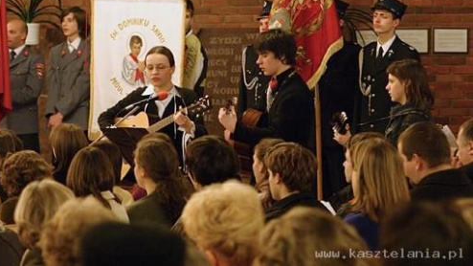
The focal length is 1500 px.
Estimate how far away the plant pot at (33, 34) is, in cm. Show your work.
Edge pixels: (33, 22), (32, 45)
Real size across the view ~ 20.4 cm
Size in pixels = sqrt((33 - 32)**2 + (45 - 22)**2) = 23 px
Depth = focal length * real size / size in pixels = 1500 * 20.4 / 23 = 1330.4 cm
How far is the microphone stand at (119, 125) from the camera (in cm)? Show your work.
Edge pixels: (91, 144), (139, 106)
Real size across the view ~ 39.8 cm
Size in pixels = sqrt((139 - 91)**2 + (144 - 106)**2) = 61 px
Depth = focal length * real size / size in pixels = 1500 * 39.8 / 61 = 978.7 cm
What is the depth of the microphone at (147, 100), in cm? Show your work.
Edge pixels: (122, 109), (168, 94)
Real size across the view ~ 30.9 cm
Size in pixels = sqrt((168 - 122)**2 + (109 - 94)**2) = 48 px
Depth = focal length * real size / size in pixels = 1500 * 30.9 / 48 = 965.6 cm
